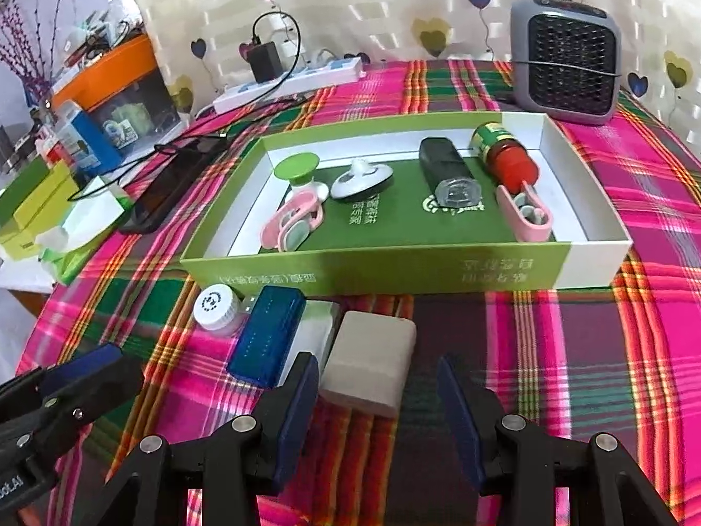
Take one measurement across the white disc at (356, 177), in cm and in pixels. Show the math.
Physical size ≈ 2.2 cm
Endpoints: (347, 170), (372, 192)
Apparent size = sqrt((372 - 347)^2 + (192 - 170)^2) = 33 px
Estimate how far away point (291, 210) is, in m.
0.202
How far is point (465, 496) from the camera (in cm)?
10.1
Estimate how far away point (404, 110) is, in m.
0.305
